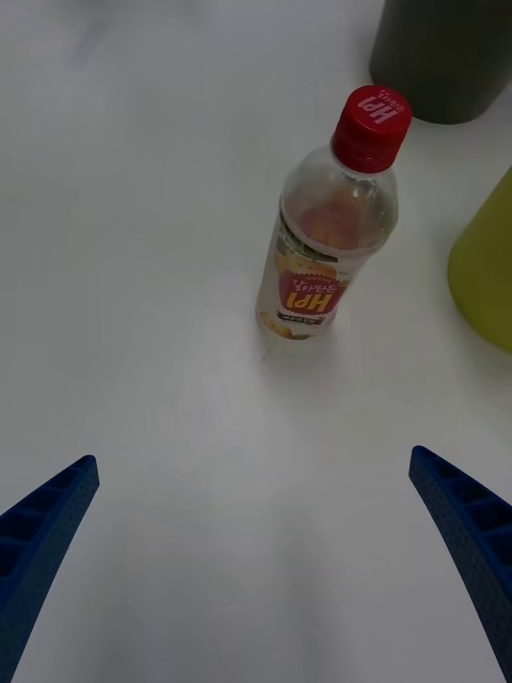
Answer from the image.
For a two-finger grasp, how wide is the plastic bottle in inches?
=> 2.4
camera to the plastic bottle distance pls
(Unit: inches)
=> 8.6
